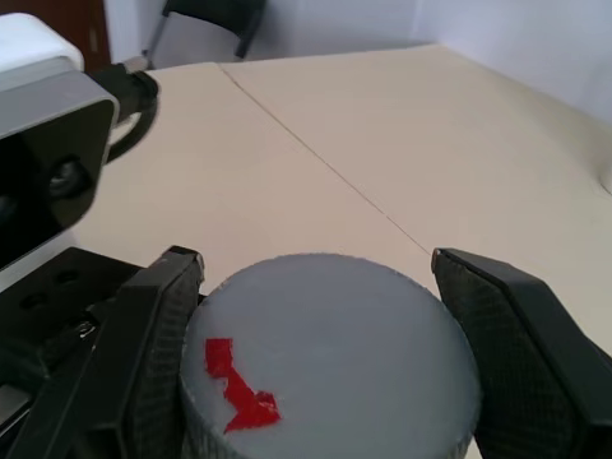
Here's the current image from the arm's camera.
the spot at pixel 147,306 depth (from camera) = 75 mm
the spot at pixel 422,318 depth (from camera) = 89 mm
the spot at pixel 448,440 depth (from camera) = 70 mm
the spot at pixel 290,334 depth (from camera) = 84 mm
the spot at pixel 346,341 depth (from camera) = 83 mm
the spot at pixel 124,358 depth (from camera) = 65 mm
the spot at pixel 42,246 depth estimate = 120 mm
